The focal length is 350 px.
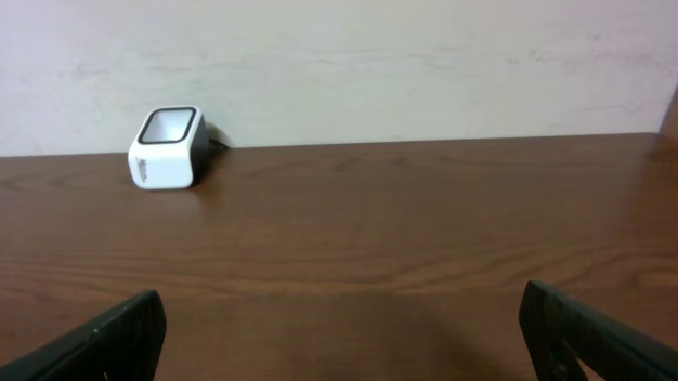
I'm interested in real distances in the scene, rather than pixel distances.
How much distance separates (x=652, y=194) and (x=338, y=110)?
17.29 inches

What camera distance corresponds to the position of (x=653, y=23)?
50.7 cm

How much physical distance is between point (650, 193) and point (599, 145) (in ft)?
0.475

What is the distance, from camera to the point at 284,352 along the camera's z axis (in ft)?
0.888

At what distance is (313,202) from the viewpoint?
454 millimetres

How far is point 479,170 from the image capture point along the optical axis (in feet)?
1.657

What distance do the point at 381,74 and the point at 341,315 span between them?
15.34 inches

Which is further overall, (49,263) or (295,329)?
(49,263)

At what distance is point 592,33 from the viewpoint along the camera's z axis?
1.688 ft

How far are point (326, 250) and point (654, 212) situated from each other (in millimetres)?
380

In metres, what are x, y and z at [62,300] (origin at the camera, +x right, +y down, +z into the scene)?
(-0.261, 0.104, 0.326)

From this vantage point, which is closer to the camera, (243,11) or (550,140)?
(243,11)

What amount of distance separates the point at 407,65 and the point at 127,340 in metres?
0.541

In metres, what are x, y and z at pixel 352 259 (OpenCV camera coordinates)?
(0.014, 0.070, 0.359)

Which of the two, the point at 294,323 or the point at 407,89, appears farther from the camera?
the point at 407,89

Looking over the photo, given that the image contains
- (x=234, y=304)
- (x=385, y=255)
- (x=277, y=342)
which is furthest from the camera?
(x=385, y=255)

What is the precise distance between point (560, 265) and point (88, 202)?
1.893 feet

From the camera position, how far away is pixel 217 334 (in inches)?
11.29

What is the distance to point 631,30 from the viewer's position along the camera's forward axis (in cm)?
51.2

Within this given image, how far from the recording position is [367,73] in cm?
55.1

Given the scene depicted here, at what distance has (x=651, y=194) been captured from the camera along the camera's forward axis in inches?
17.11

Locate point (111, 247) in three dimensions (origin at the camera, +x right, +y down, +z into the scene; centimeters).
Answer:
(-25.8, 6.4, 39.2)

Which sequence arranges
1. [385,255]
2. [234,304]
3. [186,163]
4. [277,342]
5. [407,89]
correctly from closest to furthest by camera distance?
[277,342]
[234,304]
[385,255]
[186,163]
[407,89]
